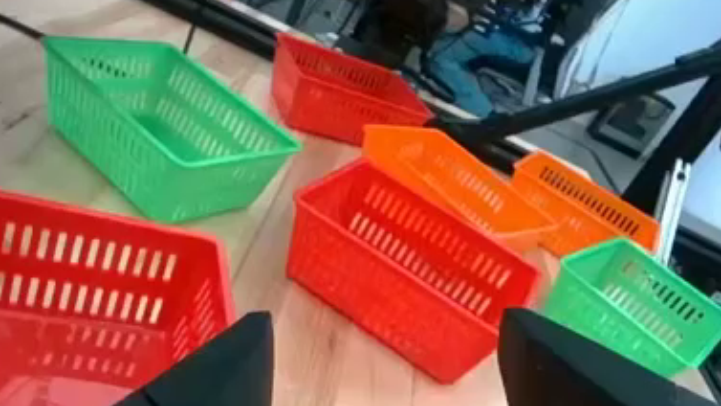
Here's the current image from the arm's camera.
Estimate how much forward motion is left before the fingertips come level with the red basket at (461, 274).
Answer:
approximately 307 mm
Do I correct left or right to get aligned with the red basket at (461, 274)?
Answer:
right
